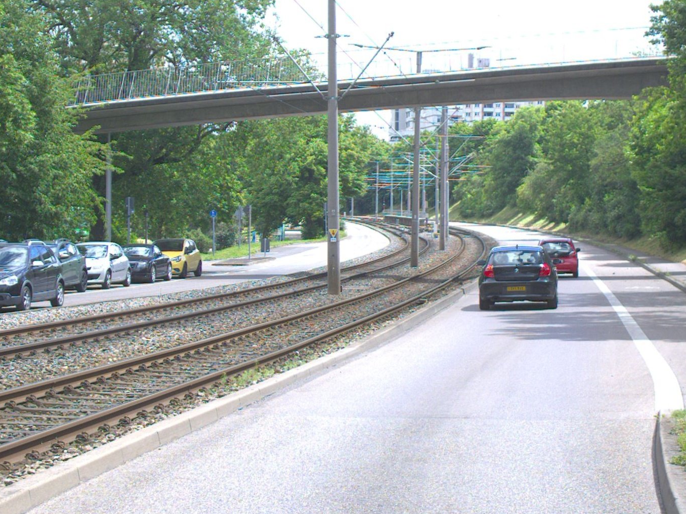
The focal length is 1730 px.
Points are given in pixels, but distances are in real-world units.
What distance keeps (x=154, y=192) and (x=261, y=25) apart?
8.58 metres

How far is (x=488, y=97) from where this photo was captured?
64.9 metres

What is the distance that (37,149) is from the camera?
57012 millimetres

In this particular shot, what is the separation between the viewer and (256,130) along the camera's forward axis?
78201 mm

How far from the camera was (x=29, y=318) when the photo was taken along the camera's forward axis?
1242 inches

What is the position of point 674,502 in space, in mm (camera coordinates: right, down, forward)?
(1883, 1388, 9920)

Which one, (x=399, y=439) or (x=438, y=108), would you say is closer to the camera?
(x=399, y=439)

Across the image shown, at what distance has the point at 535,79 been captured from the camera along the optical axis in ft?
210

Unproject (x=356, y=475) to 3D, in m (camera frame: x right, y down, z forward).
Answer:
(0.09, 1.40, 11.17)

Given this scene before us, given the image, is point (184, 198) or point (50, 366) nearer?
point (50, 366)

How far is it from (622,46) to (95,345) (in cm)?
4363

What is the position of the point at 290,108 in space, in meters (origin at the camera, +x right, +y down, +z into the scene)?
(-2.04, -5.73, 67.07)

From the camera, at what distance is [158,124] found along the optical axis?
228 feet

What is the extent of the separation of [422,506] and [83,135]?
2014 inches

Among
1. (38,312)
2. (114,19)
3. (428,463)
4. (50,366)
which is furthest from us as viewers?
(114,19)

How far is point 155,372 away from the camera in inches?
854

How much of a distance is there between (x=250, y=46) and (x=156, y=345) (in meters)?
47.6

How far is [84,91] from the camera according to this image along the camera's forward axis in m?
63.0

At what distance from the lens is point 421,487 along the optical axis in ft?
34.6

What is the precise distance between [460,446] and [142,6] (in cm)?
6077

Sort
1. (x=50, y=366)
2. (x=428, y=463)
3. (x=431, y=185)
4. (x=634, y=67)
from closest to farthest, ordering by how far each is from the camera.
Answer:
(x=428, y=463) → (x=50, y=366) → (x=634, y=67) → (x=431, y=185)

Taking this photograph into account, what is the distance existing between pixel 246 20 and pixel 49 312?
135 ft
